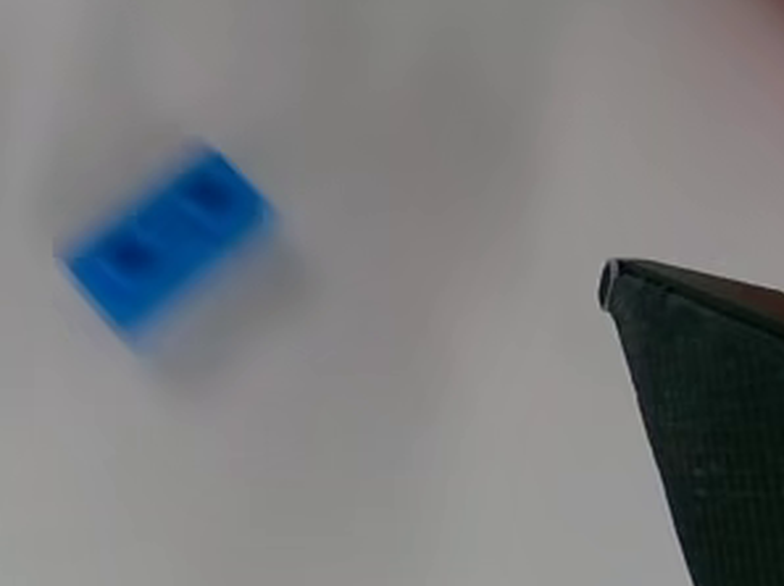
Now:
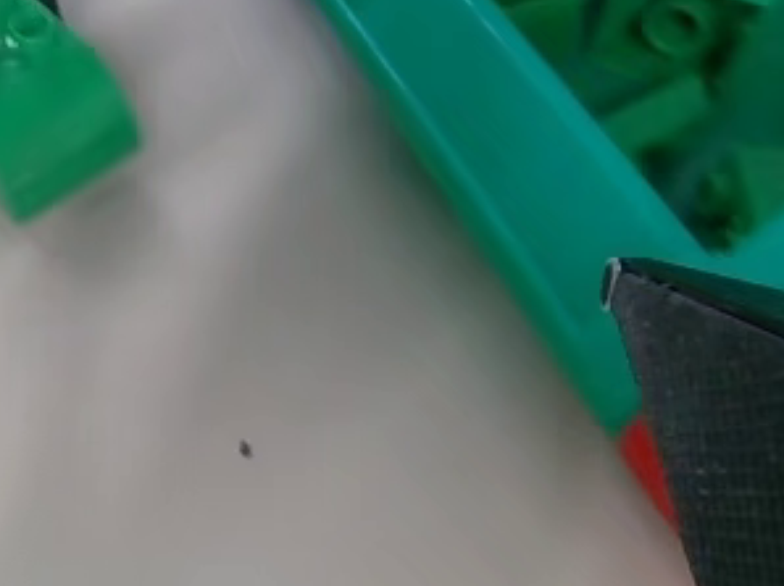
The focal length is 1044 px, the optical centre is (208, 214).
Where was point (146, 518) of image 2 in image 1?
[237, 5]
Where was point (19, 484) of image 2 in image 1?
out of view
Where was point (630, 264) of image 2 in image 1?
on the gripper
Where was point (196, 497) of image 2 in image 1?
out of view
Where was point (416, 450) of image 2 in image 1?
out of view
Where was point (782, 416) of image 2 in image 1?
on the gripper
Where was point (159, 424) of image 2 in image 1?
out of view
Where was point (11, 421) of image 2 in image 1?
out of view
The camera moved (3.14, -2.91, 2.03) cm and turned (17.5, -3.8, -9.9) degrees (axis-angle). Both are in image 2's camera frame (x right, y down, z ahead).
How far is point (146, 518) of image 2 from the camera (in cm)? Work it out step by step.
Match in image 1: (237, 5)
Lens distortion: small
Corrected for the turn = (237, 5) rotated by (-17.5, 3.8, 9.9) degrees = (314, 339)
Shift in y = 339 - 518 = -179 px
Pixels from centre = 339 - 214 = 125 px
Depth = (focal length * move down - pixels from centre * move ahead) / shift = (1044 * (-2.91) - 125 * 2.03) / (-179) = (-3038.04 - 253.75) / (-179) = -3291.79 / (-179) = 18.4 cm
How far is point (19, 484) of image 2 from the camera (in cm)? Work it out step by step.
Match in image 1: out of view, so can't triangulate
Depth ≈ 18.6 cm
